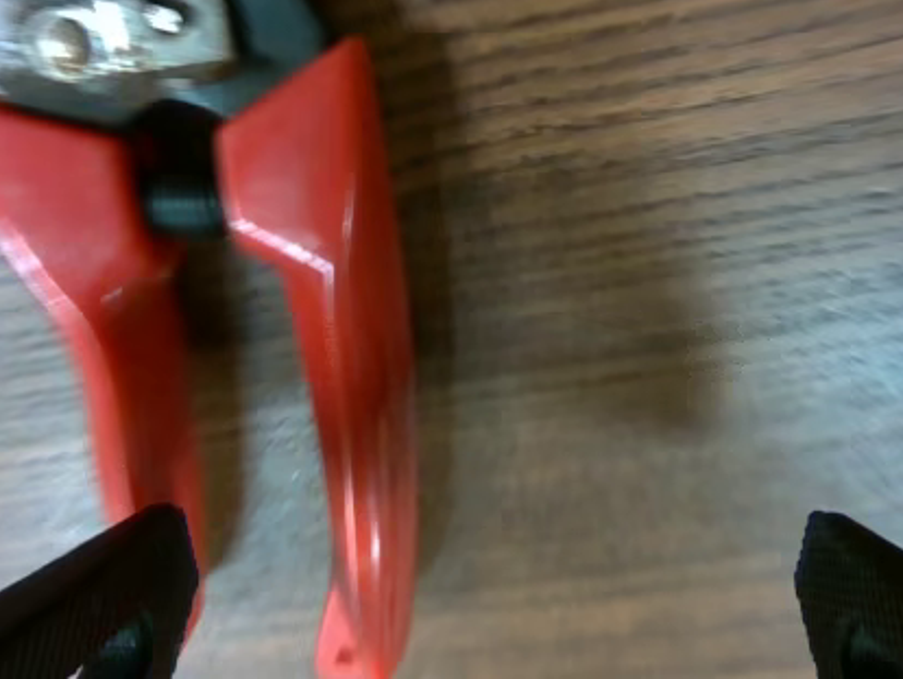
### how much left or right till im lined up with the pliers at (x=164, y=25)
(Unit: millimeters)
left: 36

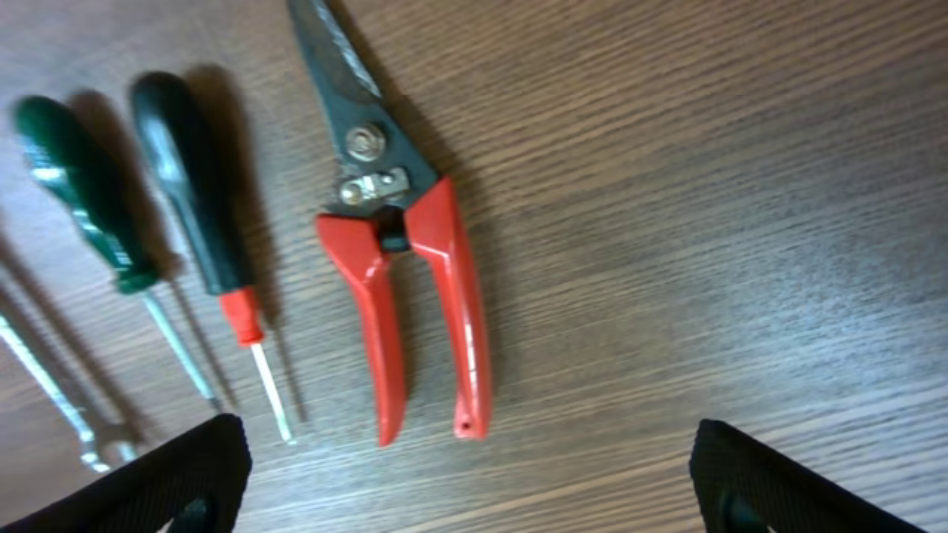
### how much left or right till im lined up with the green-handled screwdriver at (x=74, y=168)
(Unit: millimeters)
left: 137

